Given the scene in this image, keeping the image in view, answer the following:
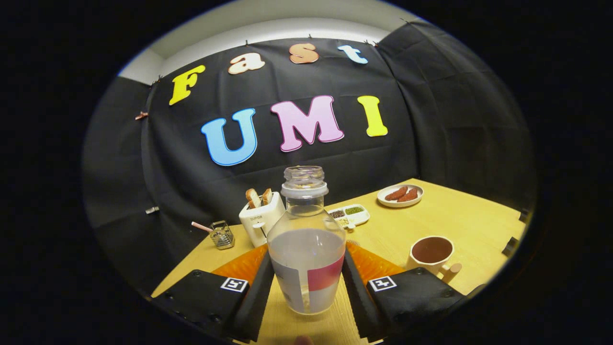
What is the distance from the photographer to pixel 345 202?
0.719 m

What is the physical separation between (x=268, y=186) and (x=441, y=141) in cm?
113.1

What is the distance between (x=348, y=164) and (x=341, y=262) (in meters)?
0.785

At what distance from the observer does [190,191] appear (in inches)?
27.25

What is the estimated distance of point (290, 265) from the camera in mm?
92

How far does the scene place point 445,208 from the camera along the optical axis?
373mm

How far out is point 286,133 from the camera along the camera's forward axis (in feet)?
2.516

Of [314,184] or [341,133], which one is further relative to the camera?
[341,133]

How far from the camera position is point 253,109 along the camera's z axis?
0.718 meters

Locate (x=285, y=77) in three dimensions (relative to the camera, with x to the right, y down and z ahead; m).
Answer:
(-0.153, -0.676, 0.724)

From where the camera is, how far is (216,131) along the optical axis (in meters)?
0.692

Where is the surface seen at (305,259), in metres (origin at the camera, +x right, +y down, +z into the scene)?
(-0.004, 0.061, 0.091)

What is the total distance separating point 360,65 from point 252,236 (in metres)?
1.295

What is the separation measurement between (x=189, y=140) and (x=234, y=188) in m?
0.429

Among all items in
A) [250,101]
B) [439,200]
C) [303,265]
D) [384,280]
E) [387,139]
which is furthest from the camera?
[387,139]

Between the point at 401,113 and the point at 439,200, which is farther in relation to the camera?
the point at 401,113

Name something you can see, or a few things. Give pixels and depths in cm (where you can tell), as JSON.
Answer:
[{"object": "white toaster", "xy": [261, 218], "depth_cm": 40.4}, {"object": "clear bottle", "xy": [306, 249]}, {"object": "small divided dish", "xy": [349, 214], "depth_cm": 53.1}, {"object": "little glass holder", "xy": [221, 235]}, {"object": "orange coaster", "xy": [242, 266], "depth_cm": 9.0}, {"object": "wooden table", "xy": [469, 215]}]

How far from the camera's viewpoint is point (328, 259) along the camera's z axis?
0.306ft
